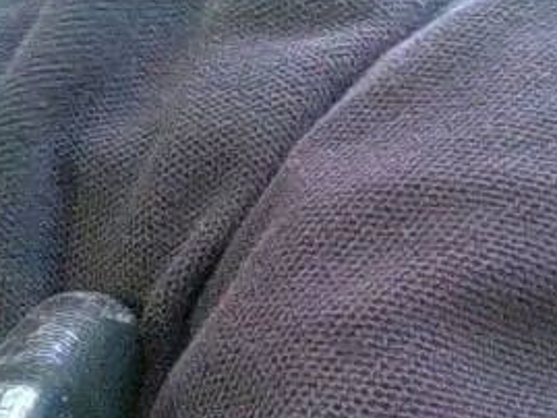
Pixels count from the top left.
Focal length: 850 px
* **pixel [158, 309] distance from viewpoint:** 9.9 centimeters
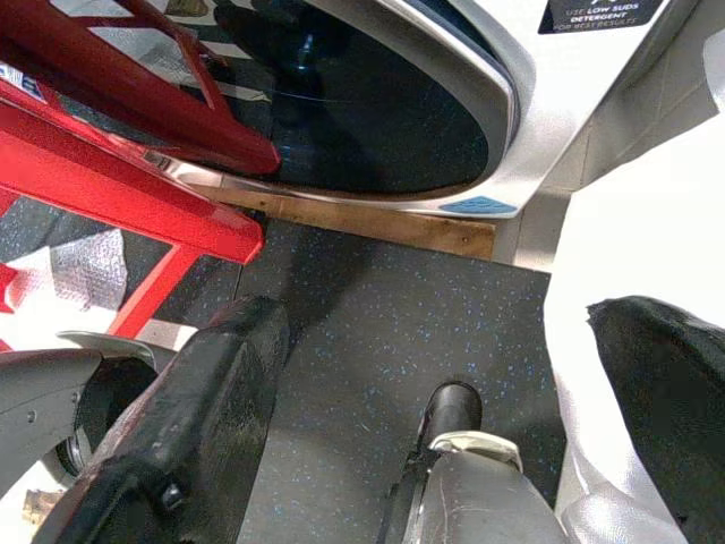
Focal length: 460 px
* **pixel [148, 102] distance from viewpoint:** 45.3 centimeters
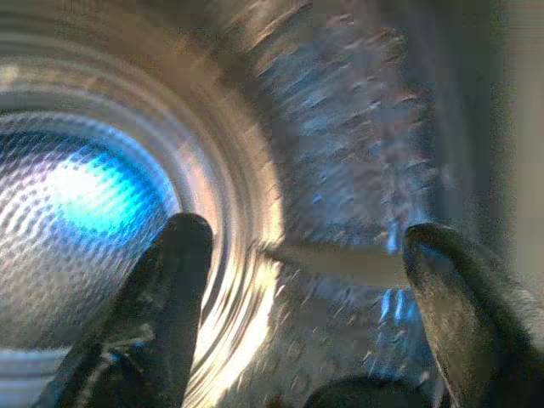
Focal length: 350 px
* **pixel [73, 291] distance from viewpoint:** 46.3 centimeters
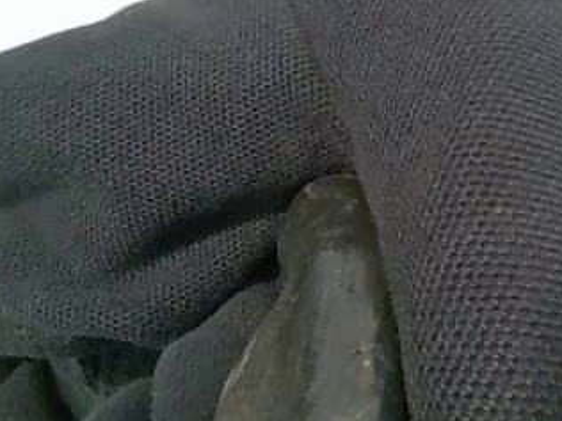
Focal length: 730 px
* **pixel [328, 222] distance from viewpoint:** 8.0 centimeters
